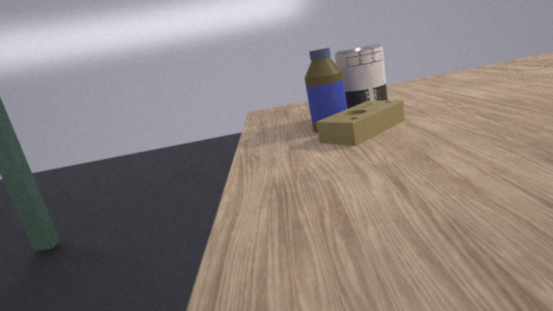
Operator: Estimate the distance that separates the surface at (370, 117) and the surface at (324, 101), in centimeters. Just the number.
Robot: 8.4
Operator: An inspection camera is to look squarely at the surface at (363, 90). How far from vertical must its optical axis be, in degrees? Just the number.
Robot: 90
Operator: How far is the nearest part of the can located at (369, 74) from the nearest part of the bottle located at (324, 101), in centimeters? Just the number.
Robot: 1.4
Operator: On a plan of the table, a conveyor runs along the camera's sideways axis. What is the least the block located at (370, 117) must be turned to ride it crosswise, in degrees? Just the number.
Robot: 51
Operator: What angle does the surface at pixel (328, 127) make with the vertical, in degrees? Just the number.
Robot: 1
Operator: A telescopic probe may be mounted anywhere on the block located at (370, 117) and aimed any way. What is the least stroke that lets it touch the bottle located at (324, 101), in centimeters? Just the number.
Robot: 0.8
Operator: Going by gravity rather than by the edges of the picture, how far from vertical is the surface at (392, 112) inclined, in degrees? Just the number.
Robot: 0
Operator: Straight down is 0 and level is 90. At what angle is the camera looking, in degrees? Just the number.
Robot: 74
